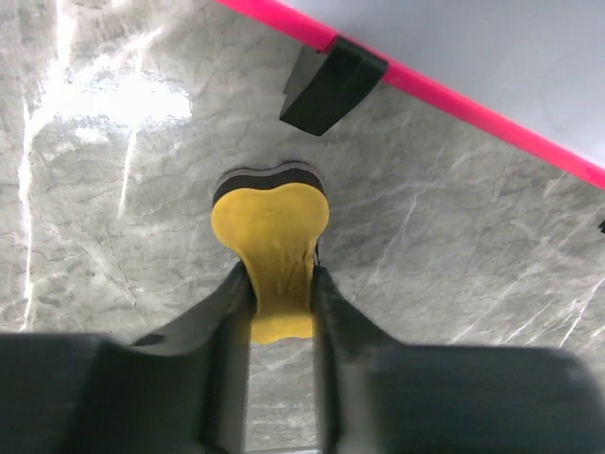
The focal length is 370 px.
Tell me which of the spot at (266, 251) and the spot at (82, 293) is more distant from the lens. spot at (82, 293)
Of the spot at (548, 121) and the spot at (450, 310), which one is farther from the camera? spot at (450, 310)
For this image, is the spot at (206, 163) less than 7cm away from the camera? no
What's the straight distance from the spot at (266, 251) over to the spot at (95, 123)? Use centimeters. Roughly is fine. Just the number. 7
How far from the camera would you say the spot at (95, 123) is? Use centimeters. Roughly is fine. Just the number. 11
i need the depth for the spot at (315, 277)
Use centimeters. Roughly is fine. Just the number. 12
